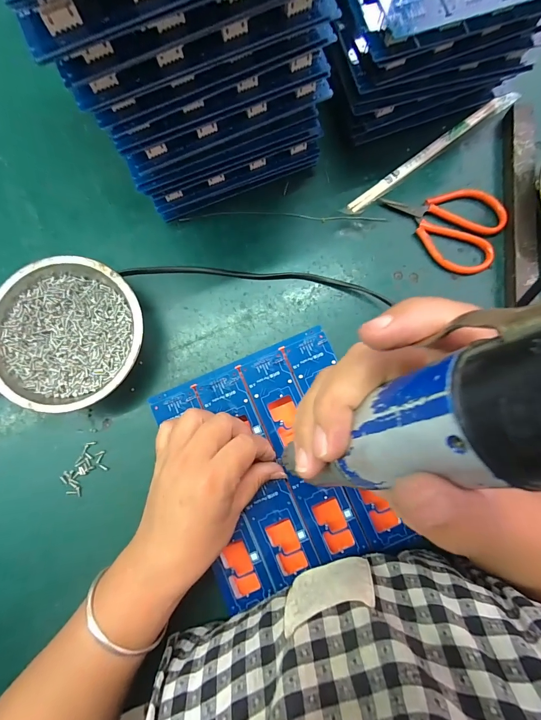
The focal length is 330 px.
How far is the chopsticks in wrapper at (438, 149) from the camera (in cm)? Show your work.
Opposite edges: (345, 212), (517, 93)
Physical size ≈ 20.9 cm
Size in the image = √((517 − 345)² + (212 − 93)²) = 209 px
Distance = focal length × physical size ÷ size in the image = 330 × 20.9 ÷ 209 = 33.0 cm
